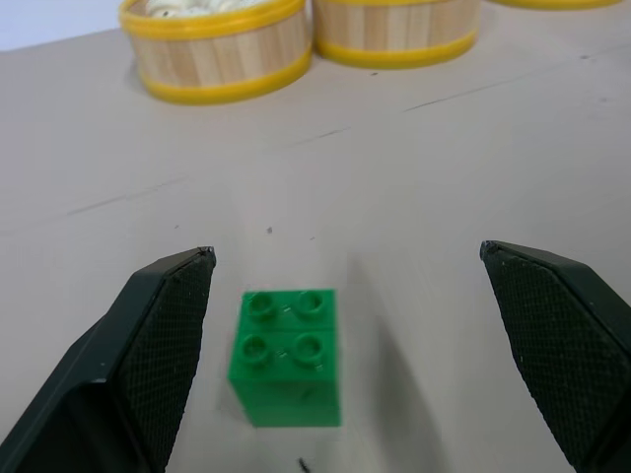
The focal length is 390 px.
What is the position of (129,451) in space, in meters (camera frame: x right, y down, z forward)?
(-0.030, 0.034, 0.061)

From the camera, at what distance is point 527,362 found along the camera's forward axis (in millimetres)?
81

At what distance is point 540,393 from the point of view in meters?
0.076

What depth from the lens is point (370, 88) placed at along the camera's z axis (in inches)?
12.08

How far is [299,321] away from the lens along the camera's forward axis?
0.117m

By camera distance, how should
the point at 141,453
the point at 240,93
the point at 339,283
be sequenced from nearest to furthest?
the point at 141,453, the point at 339,283, the point at 240,93

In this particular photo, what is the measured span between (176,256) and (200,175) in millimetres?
160

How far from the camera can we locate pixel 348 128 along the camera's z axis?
0.268m

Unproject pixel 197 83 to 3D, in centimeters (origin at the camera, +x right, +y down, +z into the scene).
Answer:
(-8.9, -11.7, 29.3)

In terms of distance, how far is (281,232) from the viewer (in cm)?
19.5

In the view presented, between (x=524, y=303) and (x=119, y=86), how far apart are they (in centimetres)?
37.6

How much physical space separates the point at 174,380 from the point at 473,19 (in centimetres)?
36.1

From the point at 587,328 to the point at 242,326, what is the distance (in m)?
0.085

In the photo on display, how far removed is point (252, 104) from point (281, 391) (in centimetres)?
24.6

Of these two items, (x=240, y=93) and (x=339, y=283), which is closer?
(x=339, y=283)

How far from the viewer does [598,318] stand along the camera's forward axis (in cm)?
6.2

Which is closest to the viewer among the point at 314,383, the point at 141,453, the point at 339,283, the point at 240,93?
the point at 141,453

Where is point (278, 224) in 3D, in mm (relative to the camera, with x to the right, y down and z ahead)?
(-19, -7, 199)

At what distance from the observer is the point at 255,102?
0.304 meters

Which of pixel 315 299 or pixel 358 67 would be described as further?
pixel 358 67

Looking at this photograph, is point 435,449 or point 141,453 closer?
point 141,453

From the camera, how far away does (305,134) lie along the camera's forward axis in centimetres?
26.6

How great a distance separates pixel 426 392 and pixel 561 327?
74 millimetres
